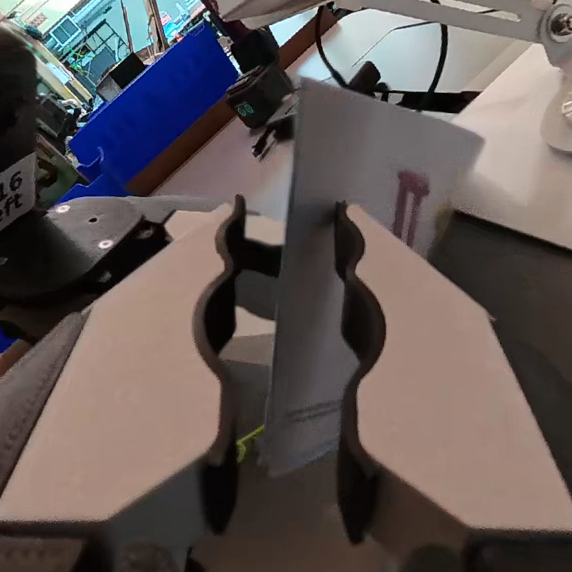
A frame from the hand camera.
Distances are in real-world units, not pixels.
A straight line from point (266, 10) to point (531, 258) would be 6in long.
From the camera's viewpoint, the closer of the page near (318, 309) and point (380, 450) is point (380, 450).
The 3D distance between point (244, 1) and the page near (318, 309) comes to 5in.
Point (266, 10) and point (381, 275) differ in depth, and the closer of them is point (381, 275).
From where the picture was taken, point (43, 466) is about 3in away.
